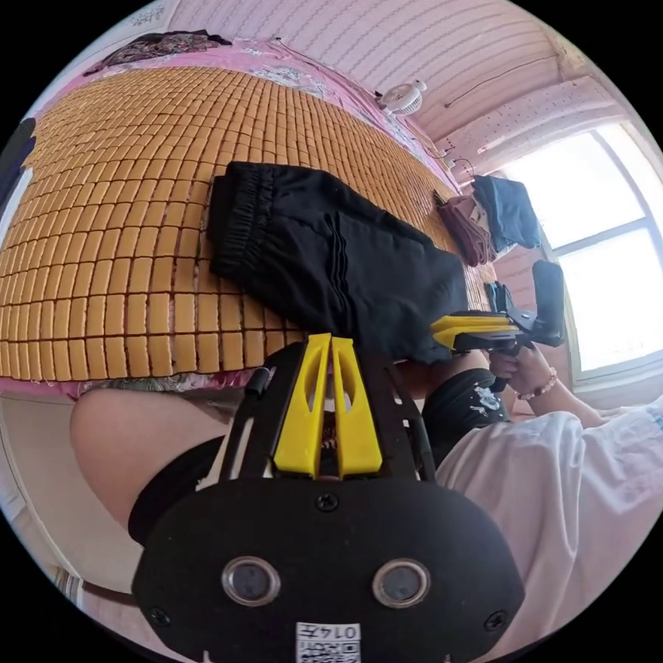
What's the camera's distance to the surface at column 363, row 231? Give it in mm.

324 mm.

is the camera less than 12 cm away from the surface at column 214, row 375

No.

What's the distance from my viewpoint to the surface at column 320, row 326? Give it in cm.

23.3 cm.

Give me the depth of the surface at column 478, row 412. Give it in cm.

33.0 cm.

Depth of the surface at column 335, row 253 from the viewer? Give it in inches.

10.5 in.

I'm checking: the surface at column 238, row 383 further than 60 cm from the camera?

No.

